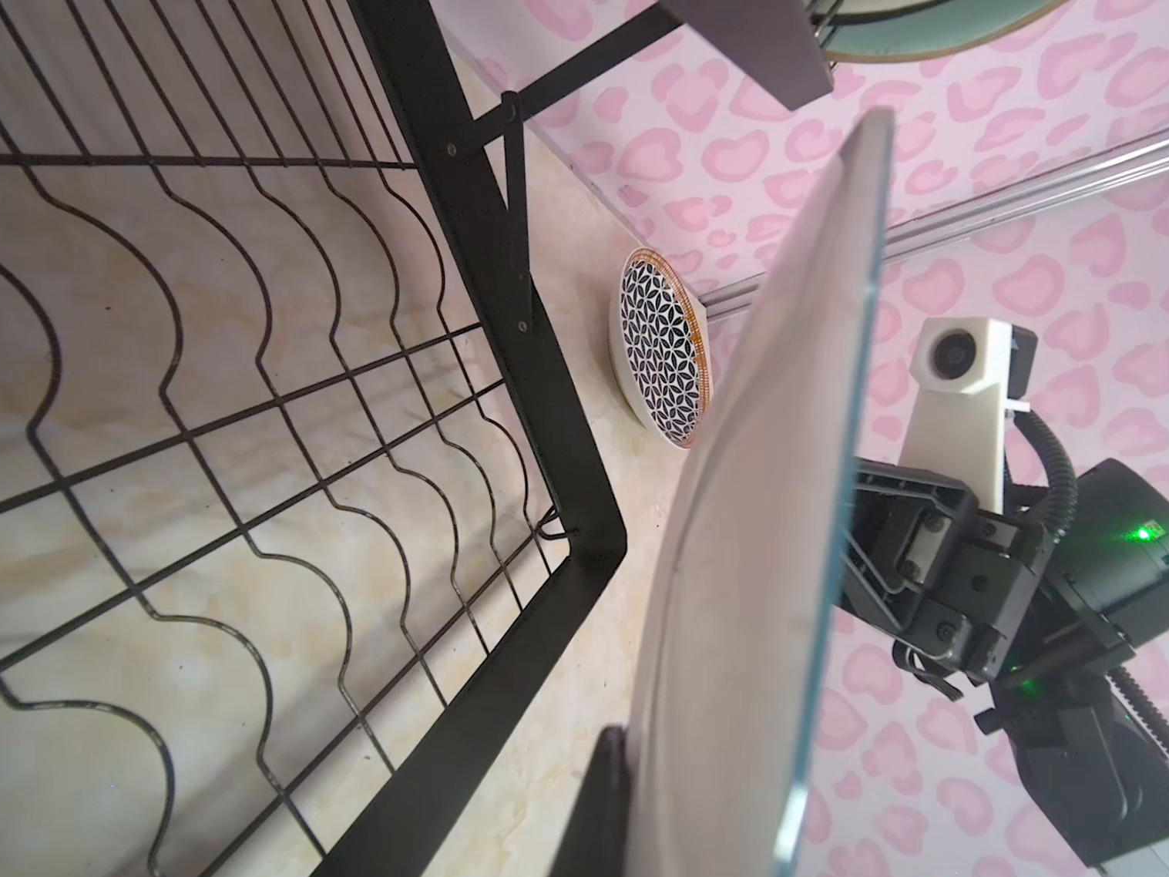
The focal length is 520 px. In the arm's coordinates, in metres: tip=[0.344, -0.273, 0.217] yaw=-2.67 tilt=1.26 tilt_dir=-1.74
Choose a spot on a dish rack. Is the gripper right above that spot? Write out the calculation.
Dish rack: pixel (277, 528)
Spot straight below the gripper: (162, 725)
Error right in the picture ≈ 0.015 m
Error up in the picture ≈ 0.070 m
Picture right, in the arm's axes = (cos(yaw), sin(yaw)) = (cos(-2.67), sin(-2.67)) = (-0.891, -0.454)
Picture up, in the arm's axes = (-sin(yaw), cos(yaw)) = (0.454, -0.891)
Move = error right · picture right + error up · picture up = 0.015 · (-0.891, -0.454) + 0.070 · (0.454, -0.891) = (0.018, -0.069) m
Goal = tip + move = (0.344, -0.273) + (0.018, -0.069) = (0.362, -0.342) m
Distance to move = √(0.018² + (-0.069)²) = 0.071 m
Lined up (within 0.02 m)? 0.071 ≥ 0.02, so no
